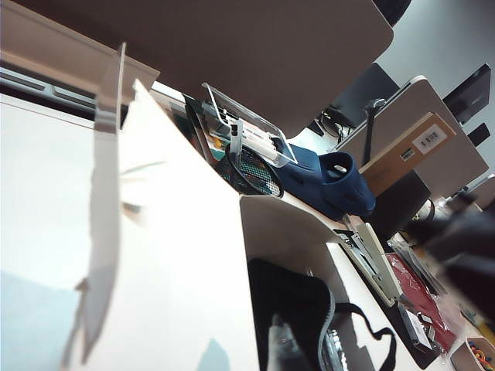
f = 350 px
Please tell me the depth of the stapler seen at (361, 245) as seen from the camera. 69.0 cm
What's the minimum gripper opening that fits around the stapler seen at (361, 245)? 5.4 cm
